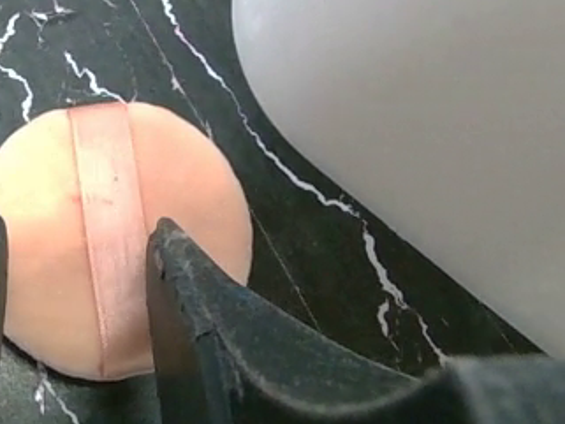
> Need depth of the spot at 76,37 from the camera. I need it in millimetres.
174
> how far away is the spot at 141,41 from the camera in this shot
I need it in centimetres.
18.0
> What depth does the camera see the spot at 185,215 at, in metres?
0.159
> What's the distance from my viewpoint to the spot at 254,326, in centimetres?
9.3
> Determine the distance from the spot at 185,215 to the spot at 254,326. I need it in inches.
2.7
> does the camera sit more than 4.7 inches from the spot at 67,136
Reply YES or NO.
YES
